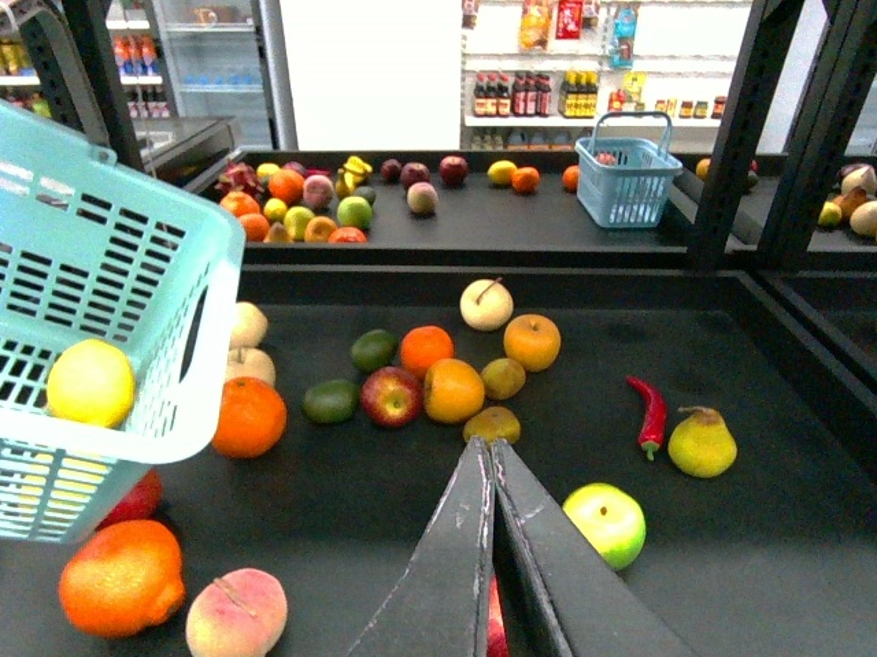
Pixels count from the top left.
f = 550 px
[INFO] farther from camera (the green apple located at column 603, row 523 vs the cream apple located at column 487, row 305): the cream apple
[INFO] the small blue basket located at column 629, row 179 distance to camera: 1.29 meters
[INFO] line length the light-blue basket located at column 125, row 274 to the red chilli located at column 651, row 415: 0.64 meters
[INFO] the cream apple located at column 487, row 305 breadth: 0.09 meters
